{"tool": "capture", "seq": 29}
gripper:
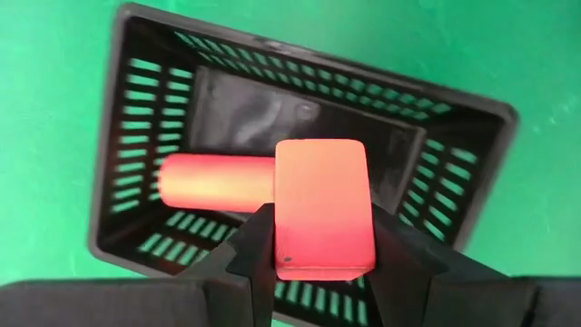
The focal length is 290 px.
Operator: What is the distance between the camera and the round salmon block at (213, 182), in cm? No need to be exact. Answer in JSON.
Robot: {"value_cm": 18}
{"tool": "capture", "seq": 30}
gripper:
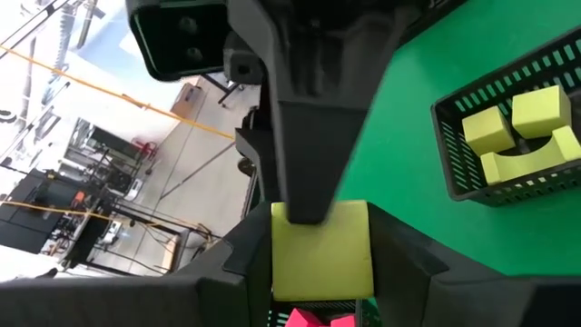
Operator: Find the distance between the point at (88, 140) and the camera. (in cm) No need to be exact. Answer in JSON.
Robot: {"value_cm": 394}
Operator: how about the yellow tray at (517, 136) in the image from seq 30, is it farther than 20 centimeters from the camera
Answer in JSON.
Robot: {"value": true}
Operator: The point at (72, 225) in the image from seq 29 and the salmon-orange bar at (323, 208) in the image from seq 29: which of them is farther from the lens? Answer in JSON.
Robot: {"value": "point at (72, 225) in the image from seq 29"}
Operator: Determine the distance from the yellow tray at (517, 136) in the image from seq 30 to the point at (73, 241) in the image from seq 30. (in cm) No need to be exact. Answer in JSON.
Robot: {"value_cm": 335}
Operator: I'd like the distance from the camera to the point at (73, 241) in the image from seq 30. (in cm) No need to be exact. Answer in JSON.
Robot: {"value_cm": 267}
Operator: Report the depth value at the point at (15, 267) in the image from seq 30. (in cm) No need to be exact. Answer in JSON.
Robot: {"value_cm": 260}
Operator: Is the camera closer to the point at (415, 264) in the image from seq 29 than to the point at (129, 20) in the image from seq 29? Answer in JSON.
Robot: {"value": true}
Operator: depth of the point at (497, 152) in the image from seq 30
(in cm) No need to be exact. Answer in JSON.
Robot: {"value_cm": 27}
